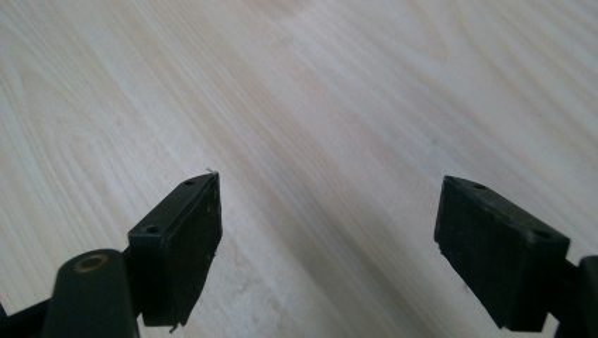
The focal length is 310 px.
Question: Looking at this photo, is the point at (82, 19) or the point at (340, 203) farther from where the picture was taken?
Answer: The point at (82, 19)

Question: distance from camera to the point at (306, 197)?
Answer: Around 0.143 m

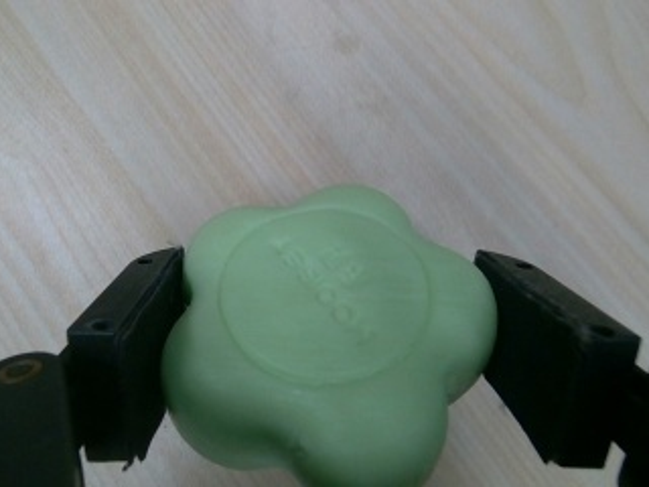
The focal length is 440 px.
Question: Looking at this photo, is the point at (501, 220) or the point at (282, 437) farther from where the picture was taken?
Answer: The point at (501, 220)

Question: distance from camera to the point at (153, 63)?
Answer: Around 0.136 m

